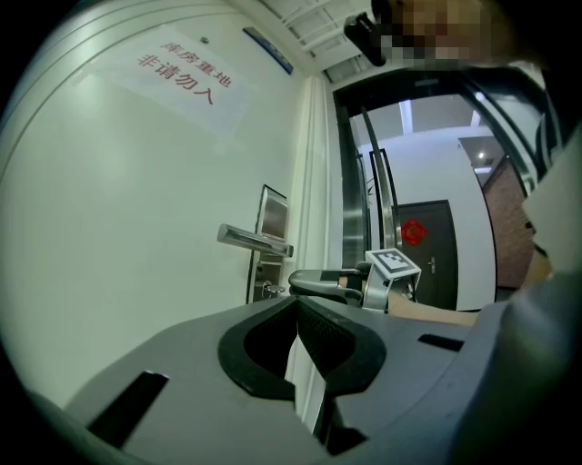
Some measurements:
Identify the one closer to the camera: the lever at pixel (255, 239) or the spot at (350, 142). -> The lever at pixel (255, 239).
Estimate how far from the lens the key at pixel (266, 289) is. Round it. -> 25 cm.
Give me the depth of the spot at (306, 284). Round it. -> 20 cm.
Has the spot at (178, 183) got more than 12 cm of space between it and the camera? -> Yes.
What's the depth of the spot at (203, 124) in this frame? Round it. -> 17 cm.
